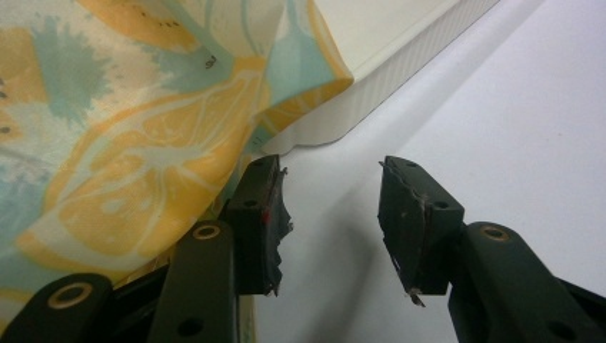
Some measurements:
Of point (x=445, y=103) and point (x=36, y=70), nearest the camera position is point (x=36, y=70).
Point (x=9, y=117) has a depth from the camera of 6.2 cm.
Between point (x=415, y=77) and point (x=550, y=142), the greater distance from the camera belongs to point (x=415, y=77).
